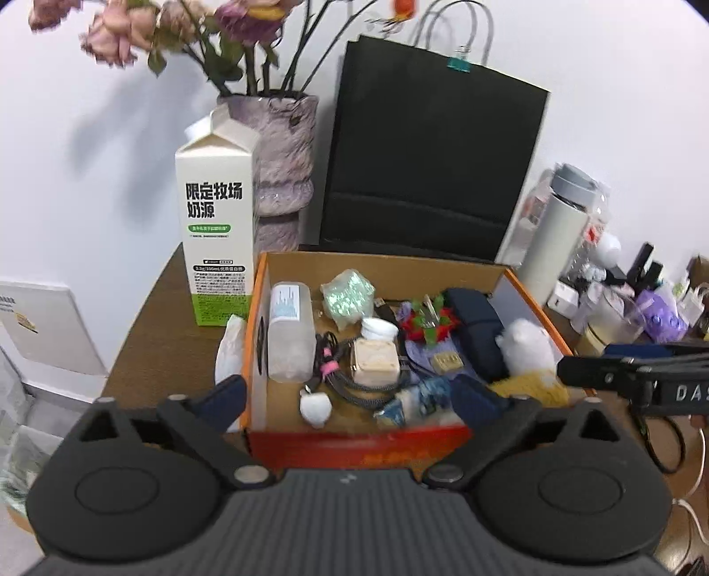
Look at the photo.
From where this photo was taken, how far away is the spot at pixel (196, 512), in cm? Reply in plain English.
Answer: The estimated depth of the spot at pixel (196, 512) from the camera is 4 cm.
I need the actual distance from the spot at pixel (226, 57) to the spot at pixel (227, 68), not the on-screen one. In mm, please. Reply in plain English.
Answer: Between the spot at pixel (226, 57) and the spot at pixel (227, 68), the distance is 14 mm.
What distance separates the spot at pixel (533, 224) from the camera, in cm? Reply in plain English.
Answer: The camera sees the spot at pixel (533, 224) at a depth of 53 cm.
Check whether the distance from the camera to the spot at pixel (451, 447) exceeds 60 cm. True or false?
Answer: False
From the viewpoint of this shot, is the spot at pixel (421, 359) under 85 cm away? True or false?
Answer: True
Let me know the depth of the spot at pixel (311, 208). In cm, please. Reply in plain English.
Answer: Measured from the camera, the spot at pixel (311, 208) is 51 cm away.
